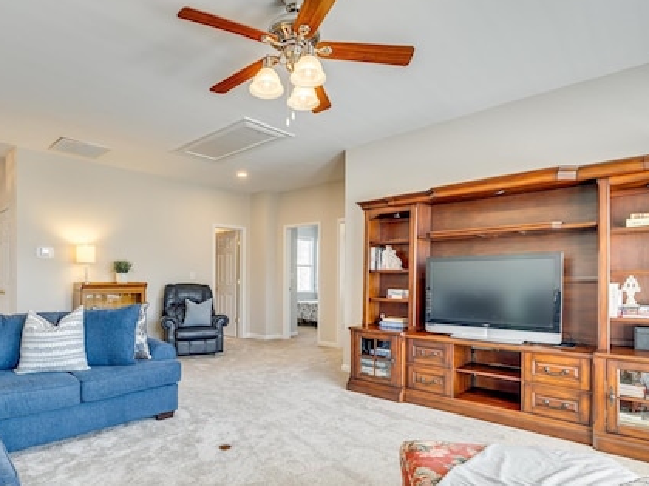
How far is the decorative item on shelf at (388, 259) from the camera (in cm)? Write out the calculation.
Edge pixels: (369, 262), (403, 262)
Actual size ~ 35.1 cm
Size in the image = 403 - 369 = 34 px
Focal length ~ 400 px
Distance from the camera = focal length * actual size / size in the image = 400 * 35.1 / 34 = 412.9 cm
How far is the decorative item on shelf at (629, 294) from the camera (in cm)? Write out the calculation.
Edge pixels: (631, 274), (634, 311)
Actual size ~ 26.4 cm
Size in the image = sqrt((634 - 631)**2 + (311 - 274)**2) = 37 px
Distance from the camera = focal length * actual size / size in the image = 400 * 26.4 / 37 = 285.4 cm
